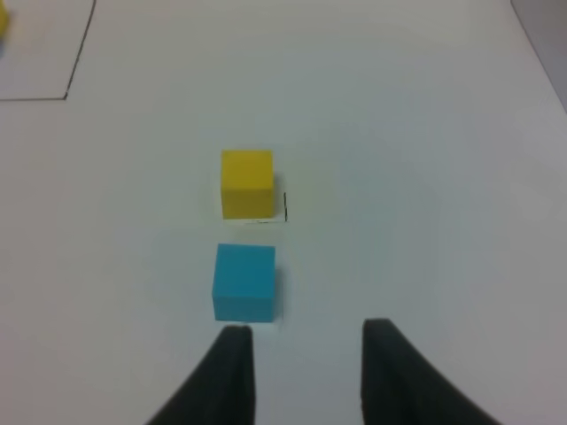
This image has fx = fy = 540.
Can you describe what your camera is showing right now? A yellow block and a blue block sit on a pale surface with a few thin dark lines, with dark gripper fingers at the bottom and part of something yellow in the top left corner.
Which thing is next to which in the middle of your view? A yellow block next to a blue block
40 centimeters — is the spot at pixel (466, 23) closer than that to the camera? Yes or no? No
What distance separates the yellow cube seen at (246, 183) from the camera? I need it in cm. 41.3
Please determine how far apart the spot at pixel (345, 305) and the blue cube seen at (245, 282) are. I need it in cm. 8.3
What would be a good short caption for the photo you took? Colored blocks on a pale surface
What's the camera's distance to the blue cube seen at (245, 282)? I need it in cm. 36.4
